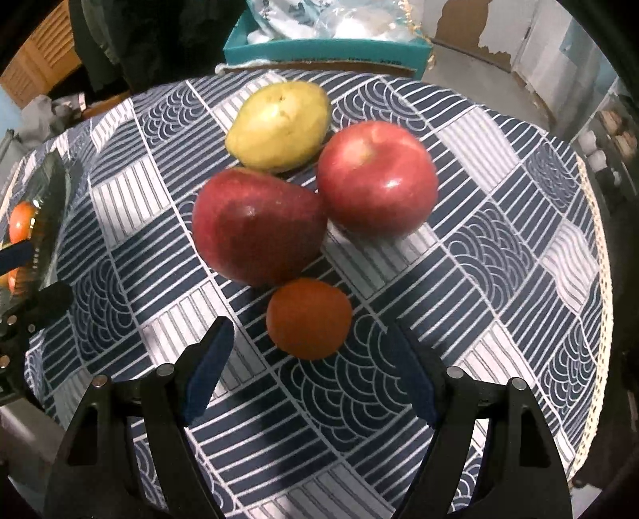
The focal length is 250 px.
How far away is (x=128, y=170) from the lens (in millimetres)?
179

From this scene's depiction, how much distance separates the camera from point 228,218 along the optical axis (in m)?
0.11

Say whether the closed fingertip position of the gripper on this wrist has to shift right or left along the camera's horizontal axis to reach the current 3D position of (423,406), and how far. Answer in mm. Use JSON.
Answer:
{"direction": "right", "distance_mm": 38}

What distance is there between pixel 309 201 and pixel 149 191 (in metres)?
0.16

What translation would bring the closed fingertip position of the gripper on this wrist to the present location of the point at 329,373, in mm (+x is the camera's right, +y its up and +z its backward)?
(11, -33, -8)

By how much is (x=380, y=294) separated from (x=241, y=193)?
10.4 centimetres

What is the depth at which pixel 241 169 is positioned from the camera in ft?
0.38

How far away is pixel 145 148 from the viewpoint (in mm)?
187

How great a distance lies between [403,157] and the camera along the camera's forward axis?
0.11 meters

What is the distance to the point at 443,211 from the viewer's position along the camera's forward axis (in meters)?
0.16

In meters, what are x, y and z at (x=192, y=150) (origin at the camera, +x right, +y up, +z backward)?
(-0.104, 0.096, -0.188)

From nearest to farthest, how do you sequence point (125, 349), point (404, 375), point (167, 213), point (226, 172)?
point (404, 375), point (226, 172), point (125, 349), point (167, 213)

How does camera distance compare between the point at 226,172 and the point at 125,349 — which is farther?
the point at 125,349

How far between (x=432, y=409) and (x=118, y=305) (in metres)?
0.21

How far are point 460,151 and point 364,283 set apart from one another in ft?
0.48

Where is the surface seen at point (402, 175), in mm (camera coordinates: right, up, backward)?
(45, 40, -109)

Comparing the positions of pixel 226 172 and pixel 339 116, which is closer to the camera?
pixel 226 172

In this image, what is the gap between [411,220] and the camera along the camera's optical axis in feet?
0.39

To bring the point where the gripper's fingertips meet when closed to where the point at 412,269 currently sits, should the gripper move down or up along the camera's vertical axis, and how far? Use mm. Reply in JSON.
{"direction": "up", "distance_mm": 29}

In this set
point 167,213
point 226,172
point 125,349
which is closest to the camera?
point 226,172

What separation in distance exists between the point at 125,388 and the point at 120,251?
0.477 ft

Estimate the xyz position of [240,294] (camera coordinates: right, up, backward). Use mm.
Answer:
(-45, -24, -156)

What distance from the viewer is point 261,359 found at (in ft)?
0.46

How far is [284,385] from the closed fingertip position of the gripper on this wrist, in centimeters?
4.3

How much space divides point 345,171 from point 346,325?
0.254ft

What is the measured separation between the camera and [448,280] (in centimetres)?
15.0
